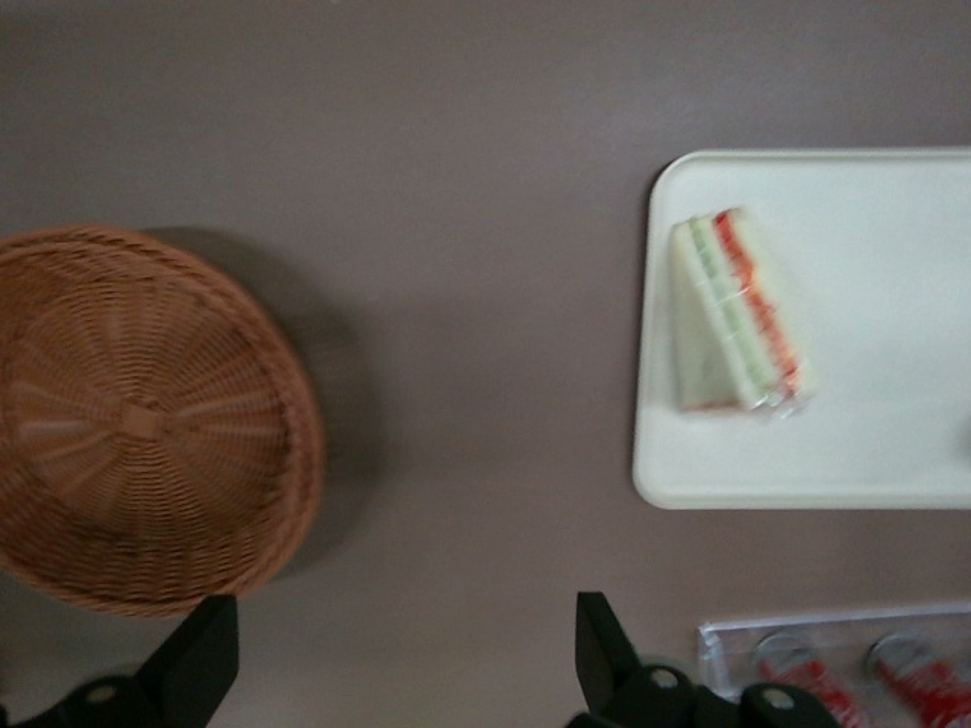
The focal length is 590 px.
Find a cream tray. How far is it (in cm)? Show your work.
Position in the image: (879, 442)
Edges: (801, 150), (801, 508)
Apparent size = 508 - 150 = 358 px
Real size ≈ 27.0 cm
Distance from the camera = focal length * real size / apparent size = 590 * 27.0 / 358 = 44.5 cm
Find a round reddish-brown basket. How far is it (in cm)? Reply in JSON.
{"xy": [137, 425], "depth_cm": 44.8}
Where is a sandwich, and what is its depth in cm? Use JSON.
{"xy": [736, 320], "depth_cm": 35.0}
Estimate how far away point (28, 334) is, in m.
0.43
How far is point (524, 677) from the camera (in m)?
0.50
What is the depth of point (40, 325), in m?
0.43
